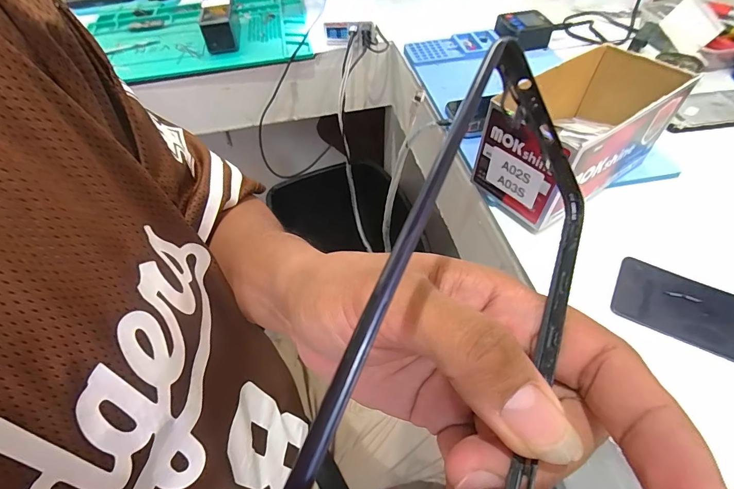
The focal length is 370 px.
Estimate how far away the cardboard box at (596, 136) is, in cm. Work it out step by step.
Edge pixels: (495, 203), (692, 73)
Actual size ≈ 24.1 cm
Apparent size = √((692 − 495)² + (203 − 73)²) = 236 px
Depth = focal length × actual size / apparent size = 370 × 24.1 / 236 = 37.8 cm
